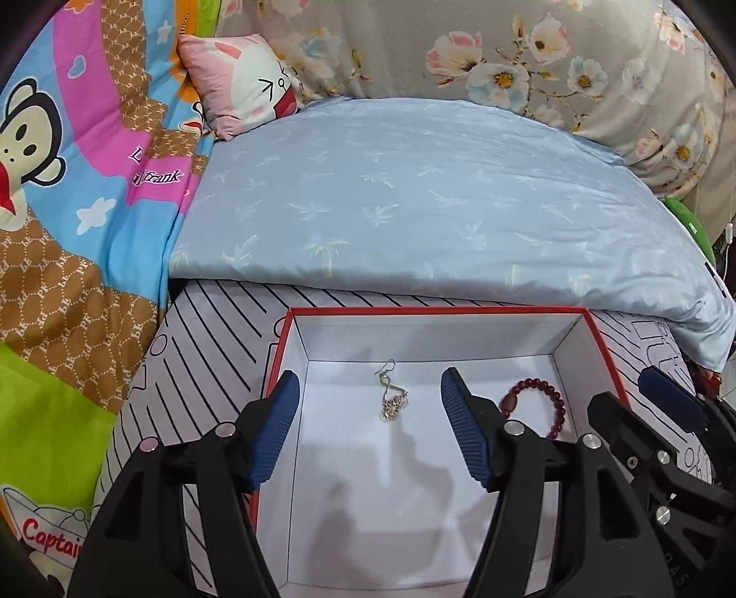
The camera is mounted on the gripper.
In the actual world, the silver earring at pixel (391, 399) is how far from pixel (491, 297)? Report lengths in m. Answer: 0.128 m
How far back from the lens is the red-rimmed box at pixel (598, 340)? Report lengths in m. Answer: 0.159 m
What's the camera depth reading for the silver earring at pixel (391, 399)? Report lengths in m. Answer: 0.200 m
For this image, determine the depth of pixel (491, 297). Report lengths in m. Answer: 0.241 m
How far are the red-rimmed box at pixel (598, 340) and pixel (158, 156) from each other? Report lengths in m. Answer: 0.637 m
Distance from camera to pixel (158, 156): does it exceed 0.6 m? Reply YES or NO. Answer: NO
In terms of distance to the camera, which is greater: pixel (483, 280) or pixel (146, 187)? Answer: pixel (146, 187)
